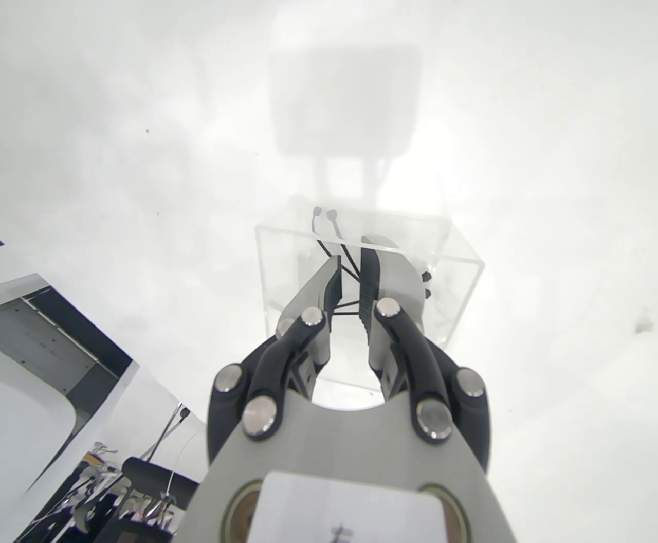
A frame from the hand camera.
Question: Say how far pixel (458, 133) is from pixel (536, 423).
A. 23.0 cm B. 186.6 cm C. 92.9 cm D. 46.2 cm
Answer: A

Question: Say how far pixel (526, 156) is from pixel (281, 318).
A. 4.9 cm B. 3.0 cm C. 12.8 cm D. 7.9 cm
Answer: C

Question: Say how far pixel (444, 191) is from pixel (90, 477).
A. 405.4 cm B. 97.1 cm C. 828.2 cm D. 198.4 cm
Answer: A

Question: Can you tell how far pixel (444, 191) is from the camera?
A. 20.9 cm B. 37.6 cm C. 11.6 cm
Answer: C

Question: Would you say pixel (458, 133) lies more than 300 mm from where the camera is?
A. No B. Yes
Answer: A

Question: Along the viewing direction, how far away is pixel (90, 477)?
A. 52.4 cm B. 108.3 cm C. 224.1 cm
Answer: C

